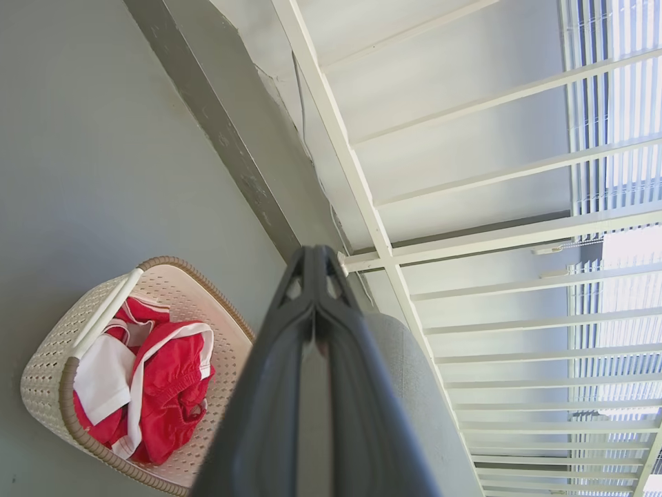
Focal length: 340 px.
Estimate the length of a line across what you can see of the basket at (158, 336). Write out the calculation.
Physical size ≈ 22.7 cm
Edge pixels: (92, 455), (195, 270)
Apparent size = √((195 − 92)² + (455 − 270)²) = 212 px
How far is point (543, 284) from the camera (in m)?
1.012
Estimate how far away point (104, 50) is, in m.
0.557
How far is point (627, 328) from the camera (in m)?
1.045
